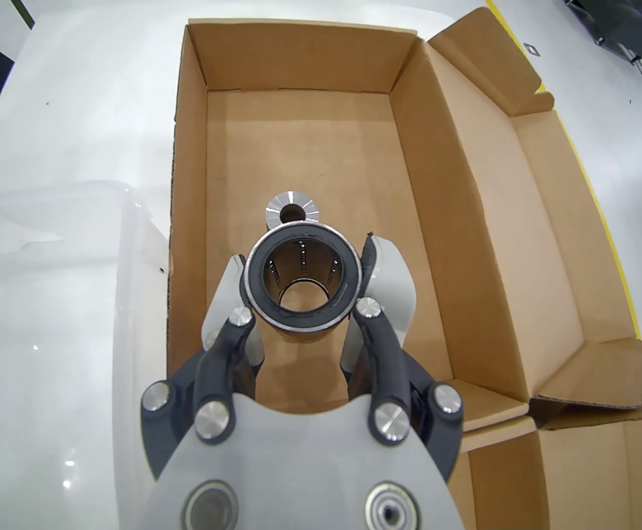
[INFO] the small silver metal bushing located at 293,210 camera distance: 0.170 m
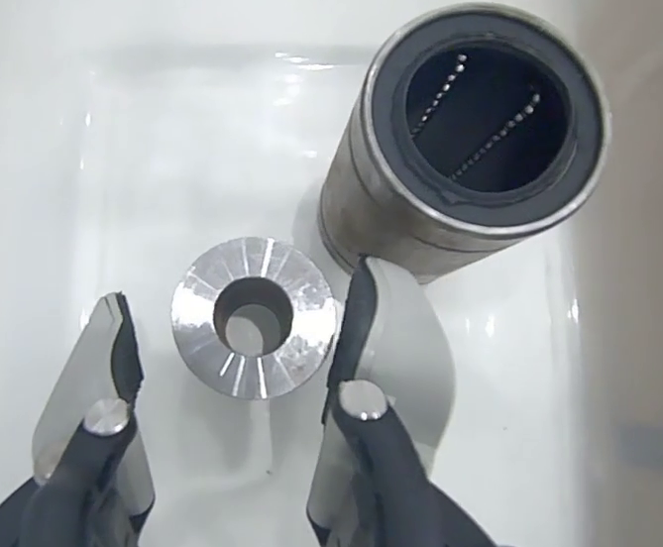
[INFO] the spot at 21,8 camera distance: 0.124 m
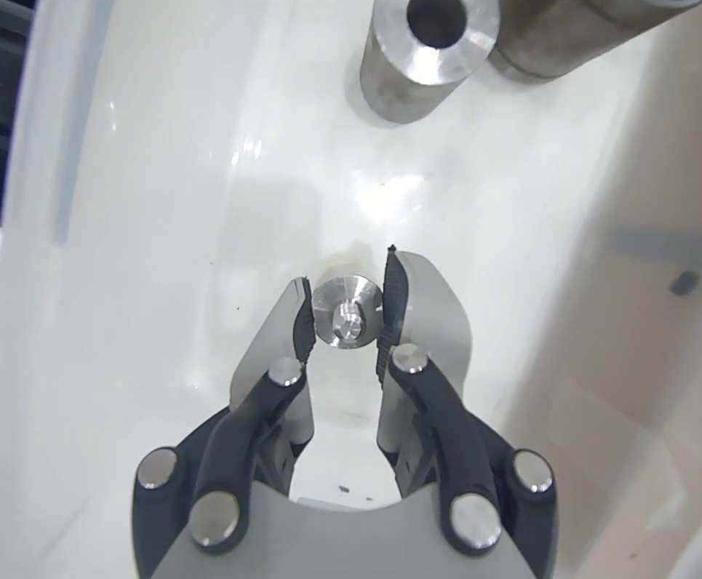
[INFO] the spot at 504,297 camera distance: 0.169 m
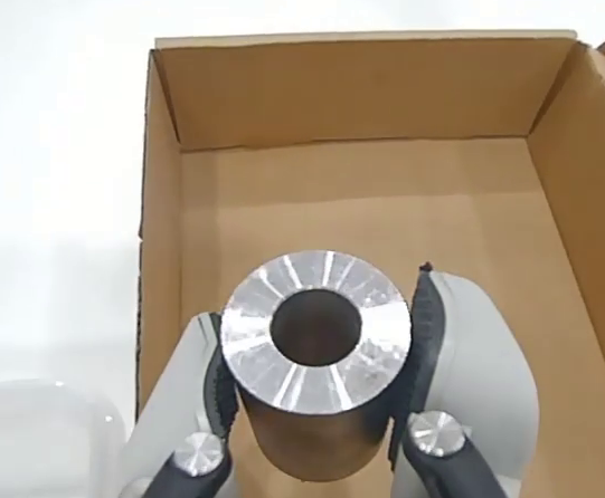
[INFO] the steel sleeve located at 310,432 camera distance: 0.104 m
